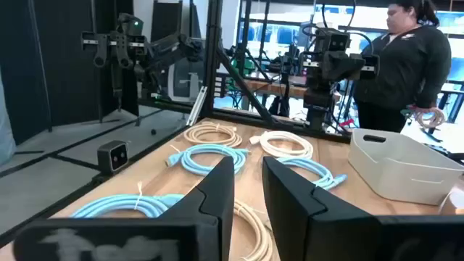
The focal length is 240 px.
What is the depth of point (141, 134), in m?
2.69
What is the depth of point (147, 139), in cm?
256.8
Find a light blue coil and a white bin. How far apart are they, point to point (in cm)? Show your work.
Light blue coil: at (328, 182), depth: about 45.1 cm
White bin: at (409, 174), depth: about 41.4 cm
Difference in the image plane: about 13.3 cm
Depth difference = 45.1 - 41.4 = 3.7 cm
Distance = sqrt(difference in the image plane^2 + depth difference^2) = sqrt(13.3^2 + 3.7^2) = 13.8 cm
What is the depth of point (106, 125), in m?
2.85
